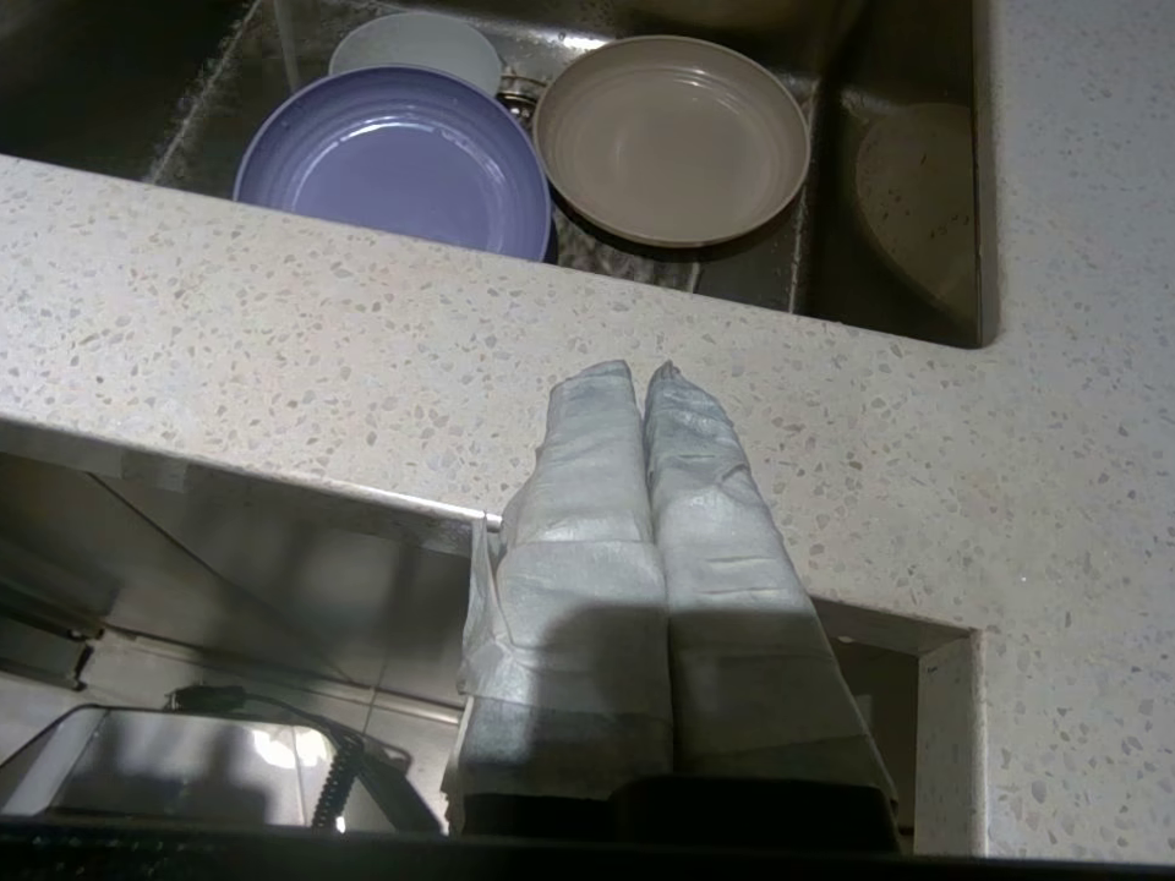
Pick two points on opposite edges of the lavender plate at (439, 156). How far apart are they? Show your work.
True span ≈ 17.6 cm
Endpoints: (265, 122), (543, 177)
Span in the image = √((543 − 265)² + (177 − 122)²) = 283 px
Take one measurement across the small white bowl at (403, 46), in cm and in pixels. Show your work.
True span ≈ 12.0 cm
Endpoints: (343, 39), (500, 59)
Span in the image = √((500 − 343)² + (59 − 39)²) = 158 px
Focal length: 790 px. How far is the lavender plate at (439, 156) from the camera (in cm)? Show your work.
Distance from the camera = focal length × true span ÷ span in the image = 790 × 17.6 ÷ 283 = 49.1 cm
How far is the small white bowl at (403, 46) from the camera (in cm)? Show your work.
Distance from the camera = focal length × true span ÷ span in the image = 790 × 12.0 ÷ 158 = 60.0 cm
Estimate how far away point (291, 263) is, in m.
0.275
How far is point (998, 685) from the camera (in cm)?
22.4
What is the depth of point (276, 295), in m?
0.269
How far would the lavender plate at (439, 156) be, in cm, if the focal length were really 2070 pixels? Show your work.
Distance from the camera = focal length × true span ÷ span in the image = 2070 × 17.6 ÷ 283 = 128.7 cm
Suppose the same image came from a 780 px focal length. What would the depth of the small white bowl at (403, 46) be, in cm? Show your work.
Distance from the camera = focal length × true span ÷ span in the image = 780 × 12.0 ÷ 158 = 59.2 cm
